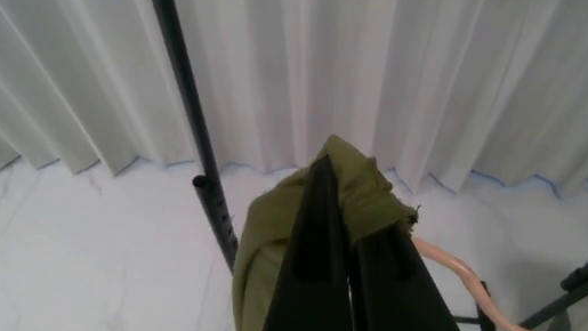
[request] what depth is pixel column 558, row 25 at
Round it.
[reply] about 96 centimetres
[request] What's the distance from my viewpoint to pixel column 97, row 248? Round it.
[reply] about 134 centimetres
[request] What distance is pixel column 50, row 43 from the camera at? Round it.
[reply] about 114 centimetres
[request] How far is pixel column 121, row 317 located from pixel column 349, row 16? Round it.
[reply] about 115 centimetres
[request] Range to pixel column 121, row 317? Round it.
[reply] about 118 centimetres
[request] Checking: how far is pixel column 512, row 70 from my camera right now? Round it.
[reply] about 104 centimetres
